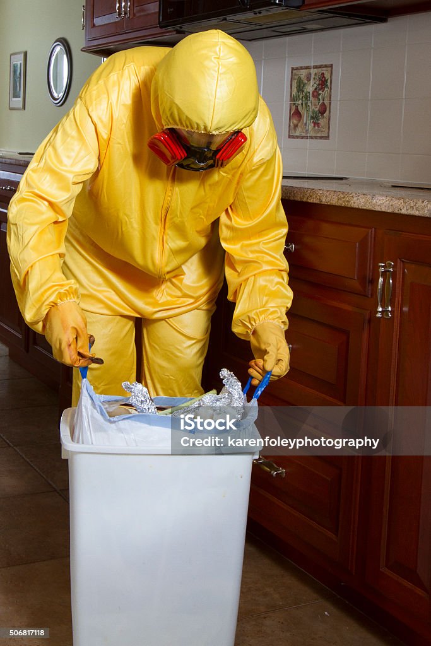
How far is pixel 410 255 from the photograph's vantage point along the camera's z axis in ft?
5.08

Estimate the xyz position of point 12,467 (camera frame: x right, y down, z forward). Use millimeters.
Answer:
(-686, 491, 2605)

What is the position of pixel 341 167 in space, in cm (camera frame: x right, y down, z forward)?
(42, -52, 259)

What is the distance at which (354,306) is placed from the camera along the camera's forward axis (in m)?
1.71

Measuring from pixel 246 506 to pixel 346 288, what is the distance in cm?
57

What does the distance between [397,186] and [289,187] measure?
49cm

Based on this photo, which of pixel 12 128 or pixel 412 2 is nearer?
pixel 412 2

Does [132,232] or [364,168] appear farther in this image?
[364,168]

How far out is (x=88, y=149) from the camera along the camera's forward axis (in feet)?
4.99

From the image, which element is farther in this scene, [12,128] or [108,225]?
[12,128]

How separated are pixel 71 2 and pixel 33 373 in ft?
7.33

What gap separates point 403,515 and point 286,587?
0.45m

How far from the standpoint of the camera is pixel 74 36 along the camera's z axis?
4.37 meters

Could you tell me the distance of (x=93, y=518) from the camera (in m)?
1.33

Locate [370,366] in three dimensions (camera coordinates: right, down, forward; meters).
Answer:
(0.34, 0.09, 1.69)

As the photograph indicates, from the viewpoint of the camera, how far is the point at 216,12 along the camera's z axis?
7.89ft

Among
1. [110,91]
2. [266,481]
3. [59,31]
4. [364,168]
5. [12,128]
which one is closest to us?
[110,91]

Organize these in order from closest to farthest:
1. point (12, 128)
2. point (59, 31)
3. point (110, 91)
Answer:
point (110, 91)
point (59, 31)
point (12, 128)

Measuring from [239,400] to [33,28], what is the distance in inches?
168

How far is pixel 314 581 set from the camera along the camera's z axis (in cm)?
196

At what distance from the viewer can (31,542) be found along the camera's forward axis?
6.88 ft

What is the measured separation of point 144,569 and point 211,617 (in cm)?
17

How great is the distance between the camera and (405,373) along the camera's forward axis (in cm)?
160
